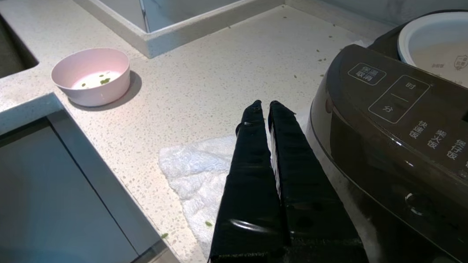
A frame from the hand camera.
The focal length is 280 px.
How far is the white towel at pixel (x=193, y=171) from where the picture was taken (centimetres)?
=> About 35.1 cm from the camera.
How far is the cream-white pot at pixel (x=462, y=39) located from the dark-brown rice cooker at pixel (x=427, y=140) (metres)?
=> They're about 0.277 m apart.
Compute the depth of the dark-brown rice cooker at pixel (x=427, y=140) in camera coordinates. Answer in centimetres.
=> Its depth is about 15.2 cm.
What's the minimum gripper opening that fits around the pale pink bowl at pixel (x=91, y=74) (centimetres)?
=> Something like 11.5 cm.
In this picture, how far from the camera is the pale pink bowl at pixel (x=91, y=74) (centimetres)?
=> It's roughly 49.7 cm from the lens.
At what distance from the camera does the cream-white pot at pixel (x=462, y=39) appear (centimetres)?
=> Around 34.2 cm.
